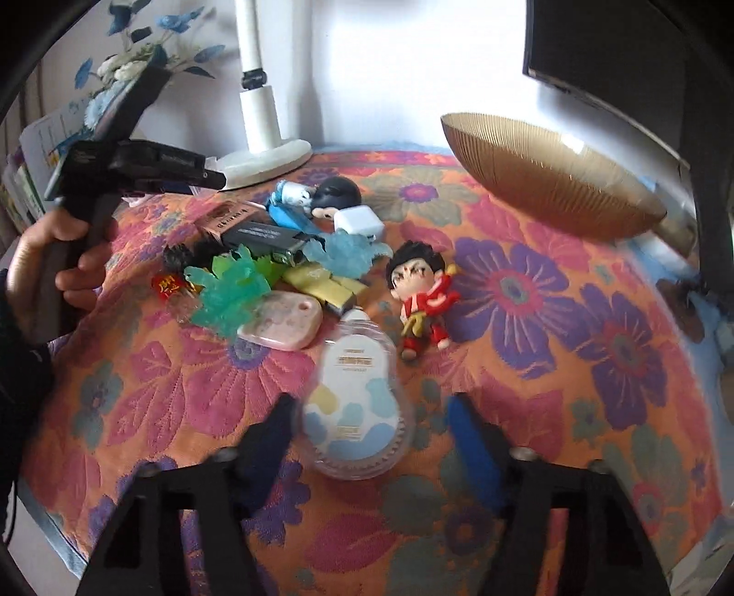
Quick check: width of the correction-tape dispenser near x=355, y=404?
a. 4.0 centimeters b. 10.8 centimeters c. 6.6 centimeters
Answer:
a
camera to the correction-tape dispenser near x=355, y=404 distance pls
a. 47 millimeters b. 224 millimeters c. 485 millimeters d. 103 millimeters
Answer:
d
